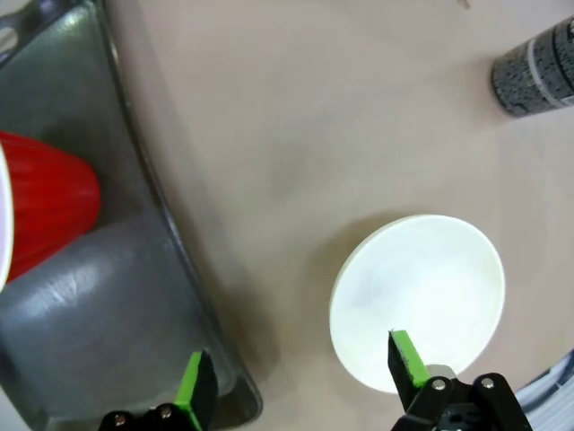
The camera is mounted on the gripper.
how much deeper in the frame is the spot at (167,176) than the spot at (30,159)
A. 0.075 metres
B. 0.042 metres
A.
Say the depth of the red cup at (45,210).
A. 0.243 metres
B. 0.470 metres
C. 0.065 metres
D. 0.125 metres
D.
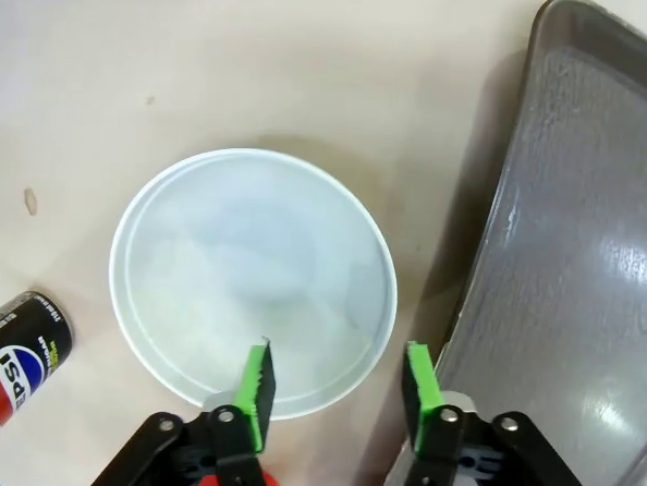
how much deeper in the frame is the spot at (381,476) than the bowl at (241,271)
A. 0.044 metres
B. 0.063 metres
A.
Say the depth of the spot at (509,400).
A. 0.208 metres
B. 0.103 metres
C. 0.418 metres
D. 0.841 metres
A.
